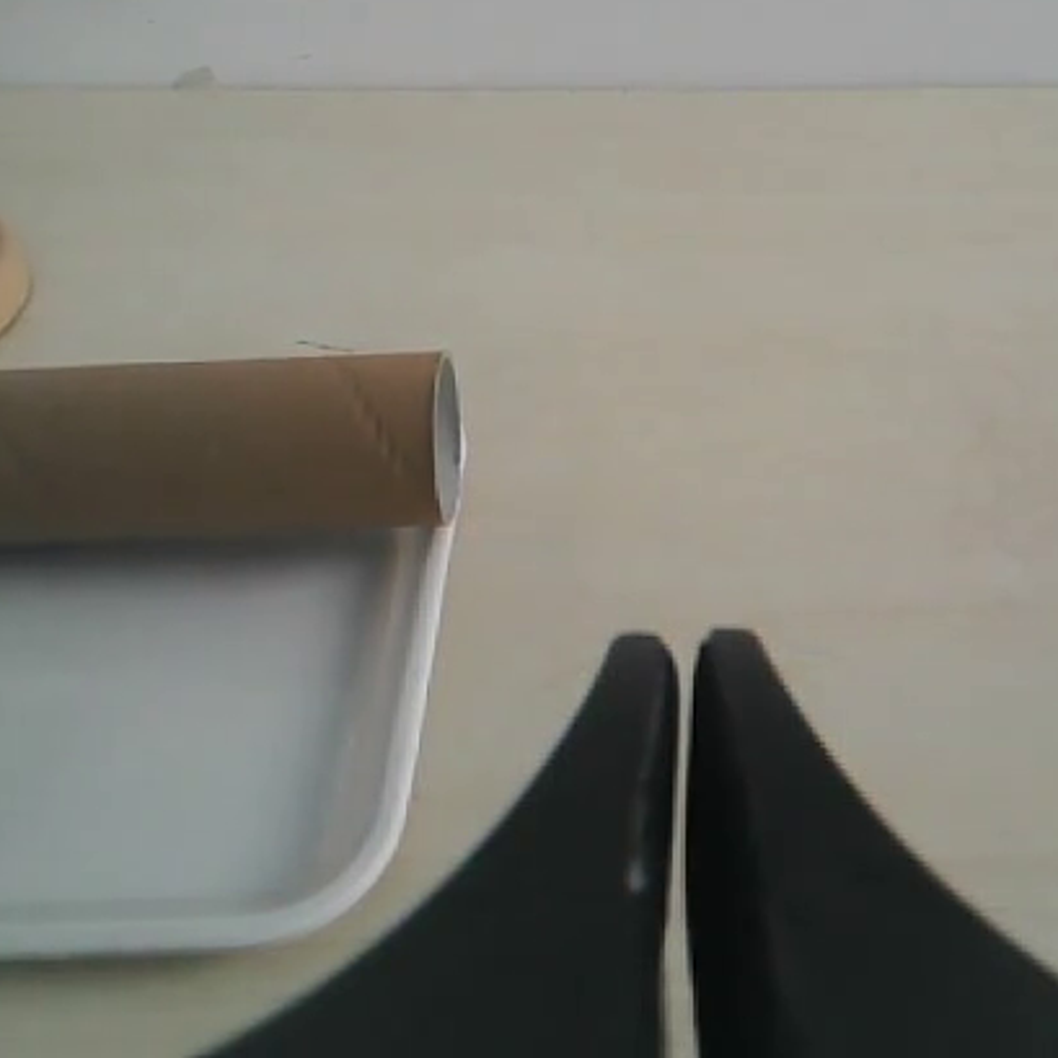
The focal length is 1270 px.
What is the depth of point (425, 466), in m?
0.35
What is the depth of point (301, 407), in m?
0.35
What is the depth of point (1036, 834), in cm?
30.8
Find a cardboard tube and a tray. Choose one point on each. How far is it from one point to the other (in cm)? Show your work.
Cardboard tube: pixel (244, 448), depth ≈ 34.4 cm
Tray: pixel (146, 748), depth ≈ 32.6 cm
Difference across the image ≈ 7.7 cm
Depth difference = 34.4 - 32.6 = 1.8 cm
Total distance = √(difference across the image² + depth difference²) = √(7.7² + 1.8²) = 7.9 cm
